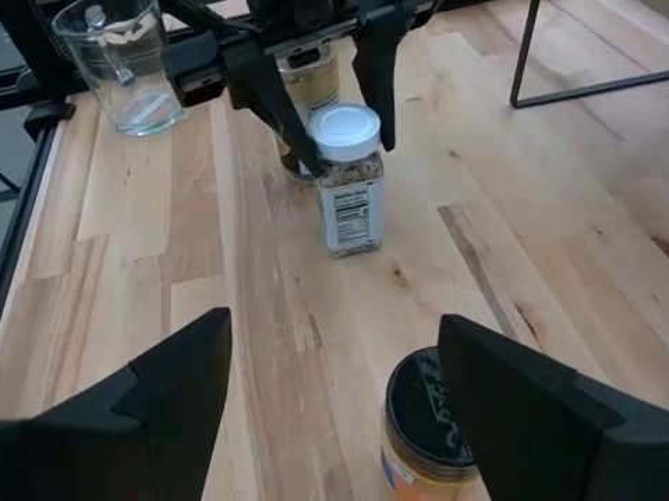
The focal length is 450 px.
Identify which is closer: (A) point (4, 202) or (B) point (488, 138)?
(B) point (488, 138)

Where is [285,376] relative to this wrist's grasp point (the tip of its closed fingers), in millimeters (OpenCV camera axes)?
(-34, 63, 184)

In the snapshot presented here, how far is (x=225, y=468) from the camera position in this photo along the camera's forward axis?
0.26m

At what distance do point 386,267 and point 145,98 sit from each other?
311 millimetres

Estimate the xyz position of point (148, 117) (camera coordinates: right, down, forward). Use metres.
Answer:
(-0.200, -0.143, 0.469)

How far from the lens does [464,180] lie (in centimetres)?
39.8

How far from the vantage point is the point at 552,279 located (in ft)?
1.08

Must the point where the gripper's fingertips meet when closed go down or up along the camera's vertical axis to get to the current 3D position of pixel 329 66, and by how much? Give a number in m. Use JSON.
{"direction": "up", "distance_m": 0.154}

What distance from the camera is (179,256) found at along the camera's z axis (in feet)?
1.20

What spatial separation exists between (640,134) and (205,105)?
0.43 metres

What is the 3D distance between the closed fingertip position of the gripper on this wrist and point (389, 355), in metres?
0.20

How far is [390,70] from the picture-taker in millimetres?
282

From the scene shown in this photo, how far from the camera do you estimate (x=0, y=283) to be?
14.23 inches

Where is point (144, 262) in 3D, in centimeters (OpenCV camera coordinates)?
(-16.0, 1.0, 36.6)

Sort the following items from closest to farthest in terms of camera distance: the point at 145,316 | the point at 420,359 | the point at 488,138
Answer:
the point at 420,359 → the point at 145,316 → the point at 488,138

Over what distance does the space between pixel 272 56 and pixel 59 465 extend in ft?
0.83

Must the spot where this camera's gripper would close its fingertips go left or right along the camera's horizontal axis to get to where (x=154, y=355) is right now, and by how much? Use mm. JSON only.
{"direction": "left", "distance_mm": 32}

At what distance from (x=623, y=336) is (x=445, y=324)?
248 mm

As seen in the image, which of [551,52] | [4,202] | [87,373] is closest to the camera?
[87,373]

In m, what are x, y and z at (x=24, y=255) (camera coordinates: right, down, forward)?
(-0.278, 0.004, 0.381)

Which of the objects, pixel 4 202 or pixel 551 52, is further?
pixel 4 202

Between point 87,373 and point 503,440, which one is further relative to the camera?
point 87,373

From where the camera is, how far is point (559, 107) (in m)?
0.45

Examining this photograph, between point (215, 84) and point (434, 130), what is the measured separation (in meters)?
0.23

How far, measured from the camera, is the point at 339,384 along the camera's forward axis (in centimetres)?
28.8

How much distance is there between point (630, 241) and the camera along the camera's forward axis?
0.34 meters

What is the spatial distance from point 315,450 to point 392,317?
10.2 centimetres
